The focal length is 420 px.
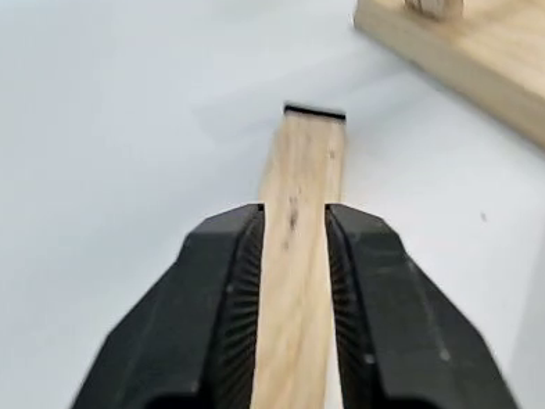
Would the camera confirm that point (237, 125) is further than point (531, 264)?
Yes

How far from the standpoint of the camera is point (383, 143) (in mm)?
222

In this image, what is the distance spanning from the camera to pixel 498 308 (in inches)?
6.27

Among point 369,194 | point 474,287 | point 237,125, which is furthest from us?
point 237,125

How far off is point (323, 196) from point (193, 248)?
0.122m

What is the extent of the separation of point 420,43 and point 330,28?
7.8 centimetres

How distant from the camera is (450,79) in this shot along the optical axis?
0.241m

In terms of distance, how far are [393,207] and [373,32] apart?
0.499 feet

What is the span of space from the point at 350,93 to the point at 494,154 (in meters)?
0.088

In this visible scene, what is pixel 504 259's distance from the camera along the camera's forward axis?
0.562 feet

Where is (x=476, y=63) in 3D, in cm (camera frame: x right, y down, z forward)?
(11.2, -7.8, 22.4)

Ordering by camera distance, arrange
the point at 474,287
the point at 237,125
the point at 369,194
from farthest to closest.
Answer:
1. the point at 237,125
2. the point at 369,194
3. the point at 474,287

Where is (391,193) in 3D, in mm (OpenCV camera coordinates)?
(57, -5, 199)

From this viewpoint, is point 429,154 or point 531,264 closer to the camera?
point 531,264

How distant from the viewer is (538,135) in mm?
207

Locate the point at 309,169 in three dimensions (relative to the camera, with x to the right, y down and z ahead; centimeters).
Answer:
(1.8, -1.7, 20.2)

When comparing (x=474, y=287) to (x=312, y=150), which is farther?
(x=312, y=150)

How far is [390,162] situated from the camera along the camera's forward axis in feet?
0.696

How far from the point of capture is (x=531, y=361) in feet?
0.483

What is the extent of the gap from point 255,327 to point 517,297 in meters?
0.126

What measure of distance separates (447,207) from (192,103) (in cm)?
16.0

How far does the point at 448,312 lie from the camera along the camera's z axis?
62mm

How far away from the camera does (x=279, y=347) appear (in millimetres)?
139
